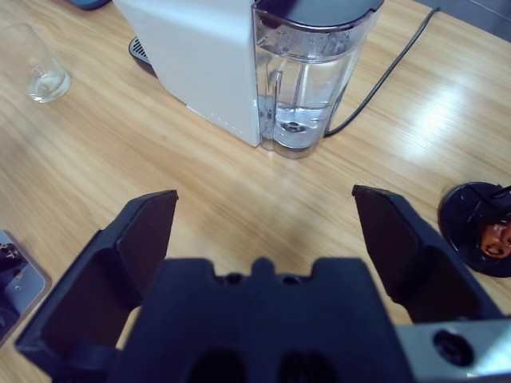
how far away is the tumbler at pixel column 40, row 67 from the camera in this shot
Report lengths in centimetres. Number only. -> 32.2
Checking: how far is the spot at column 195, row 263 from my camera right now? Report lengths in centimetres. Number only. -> 6.0
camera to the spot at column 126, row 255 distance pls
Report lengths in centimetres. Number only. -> 7.5
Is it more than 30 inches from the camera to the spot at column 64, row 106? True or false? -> false
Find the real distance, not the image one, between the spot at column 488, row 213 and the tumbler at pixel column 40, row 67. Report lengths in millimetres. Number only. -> 606
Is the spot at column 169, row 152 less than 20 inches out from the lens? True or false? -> true
